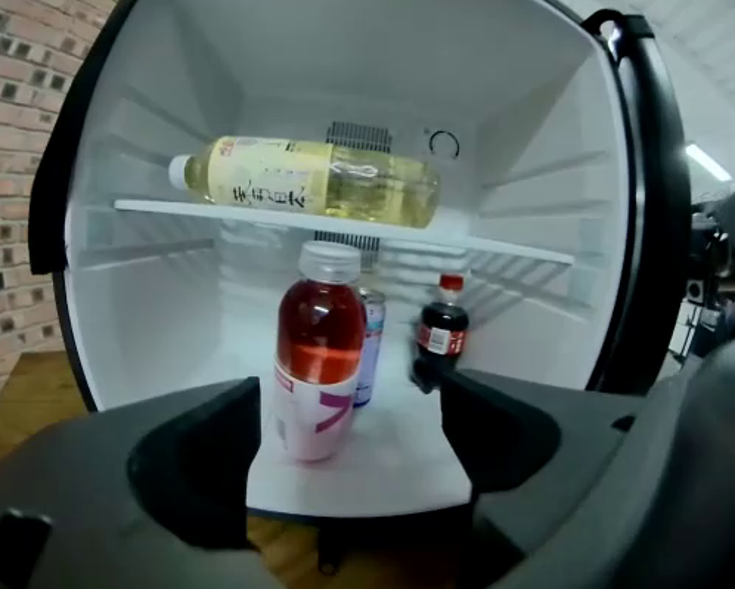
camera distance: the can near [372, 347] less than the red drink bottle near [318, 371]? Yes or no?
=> no
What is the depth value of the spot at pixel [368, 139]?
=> 261 millimeters
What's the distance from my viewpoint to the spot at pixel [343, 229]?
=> 121 millimeters
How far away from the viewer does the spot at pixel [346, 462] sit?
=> 197 millimeters
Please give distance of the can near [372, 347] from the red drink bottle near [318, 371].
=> 109 millimeters
